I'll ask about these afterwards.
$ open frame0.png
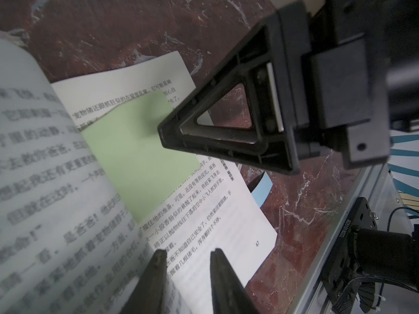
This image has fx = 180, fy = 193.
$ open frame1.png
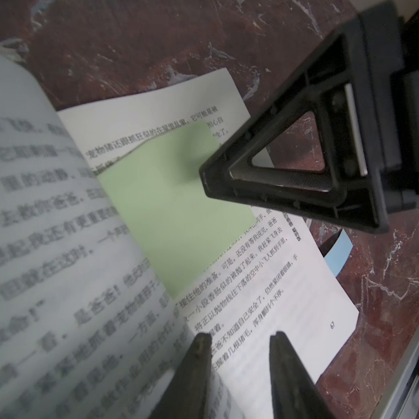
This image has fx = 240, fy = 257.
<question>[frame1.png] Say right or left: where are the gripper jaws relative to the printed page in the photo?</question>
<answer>right</answer>
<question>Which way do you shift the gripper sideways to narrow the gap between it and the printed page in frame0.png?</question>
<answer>left</answer>
